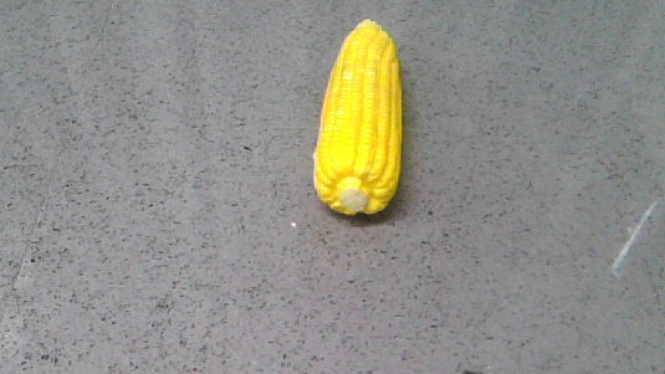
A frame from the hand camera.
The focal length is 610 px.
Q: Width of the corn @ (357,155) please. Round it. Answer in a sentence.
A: For the corn @ (357,155), the width is 5cm.
